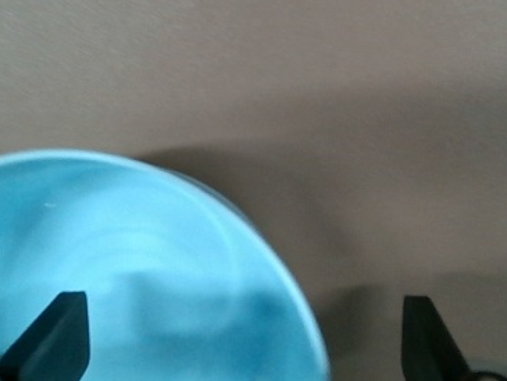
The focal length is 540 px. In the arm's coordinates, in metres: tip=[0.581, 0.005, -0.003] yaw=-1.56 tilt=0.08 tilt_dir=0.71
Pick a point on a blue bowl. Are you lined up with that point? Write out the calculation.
Blue bowl: pixel (209, 349)
Spot straight below the gripper: (250, 307)
Error right in the image: about -0.012 m
Error up in the image: about -0.013 m
Image right, in the arm's axes = (cos(yaw), sin(yaw)) = (cos(-1.56), sin(-1.56)) = (0.011, -1.000)
Image up, in the arm's axes = (-sin(yaw), cos(yaw)) = (1.000, 0.011)
Move = error right * image right + error up * image up = -0.012 * (0.011, -1.000) + (-0.013) * (1.000, 0.011) = (-0.013, 0.012) m
Goal = tip + move = (0.581, 0.005) + (-0.013, 0.012) = (0.568, 0.017) m
Distance to move = sqrt((-0.013)^2 + 0.012^2) = 0.018 m
Lined up (within 0.02 m)? 0.018 < 0.02, so yes
